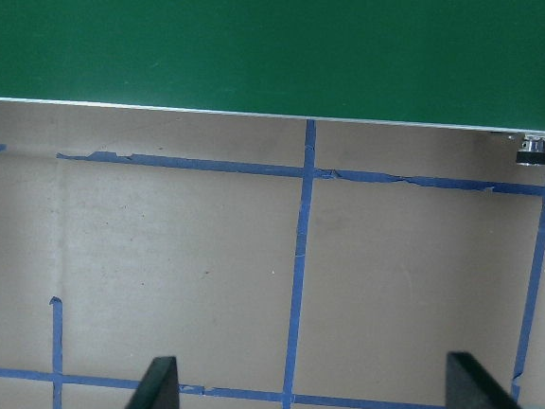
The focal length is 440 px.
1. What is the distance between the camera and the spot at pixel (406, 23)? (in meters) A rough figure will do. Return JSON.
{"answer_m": 0.35}
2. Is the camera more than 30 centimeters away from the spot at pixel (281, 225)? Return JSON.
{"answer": true}
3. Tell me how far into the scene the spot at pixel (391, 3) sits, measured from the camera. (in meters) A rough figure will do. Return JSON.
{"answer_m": 0.35}
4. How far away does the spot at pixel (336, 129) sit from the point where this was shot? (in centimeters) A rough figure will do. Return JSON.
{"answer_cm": 43}
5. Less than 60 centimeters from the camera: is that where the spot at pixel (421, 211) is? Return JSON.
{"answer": true}
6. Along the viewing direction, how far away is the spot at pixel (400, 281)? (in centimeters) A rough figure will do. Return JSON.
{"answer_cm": 46}
